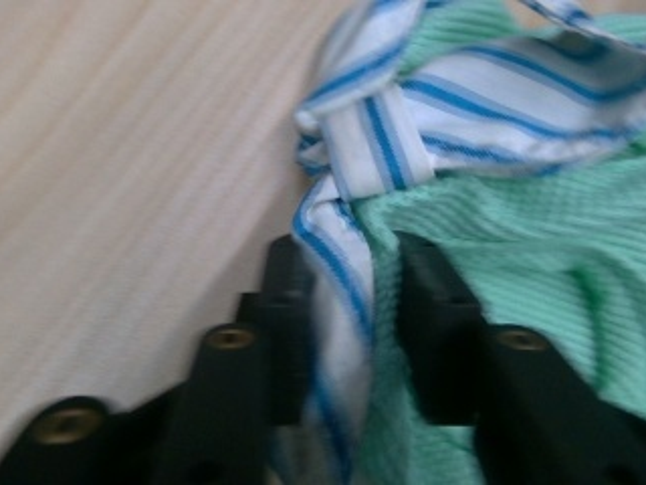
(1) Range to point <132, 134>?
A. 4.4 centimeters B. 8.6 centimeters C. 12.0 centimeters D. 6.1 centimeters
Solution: C. 12.0 centimeters
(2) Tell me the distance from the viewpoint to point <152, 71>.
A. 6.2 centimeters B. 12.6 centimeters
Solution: B. 12.6 centimeters
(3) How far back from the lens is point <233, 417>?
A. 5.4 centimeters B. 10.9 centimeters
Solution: A. 5.4 centimeters
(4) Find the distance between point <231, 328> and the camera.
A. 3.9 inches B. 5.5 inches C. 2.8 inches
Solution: C. 2.8 inches
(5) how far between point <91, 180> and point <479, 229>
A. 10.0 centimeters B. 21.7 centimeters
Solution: A. 10.0 centimeters
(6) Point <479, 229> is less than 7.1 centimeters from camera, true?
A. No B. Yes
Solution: A. No
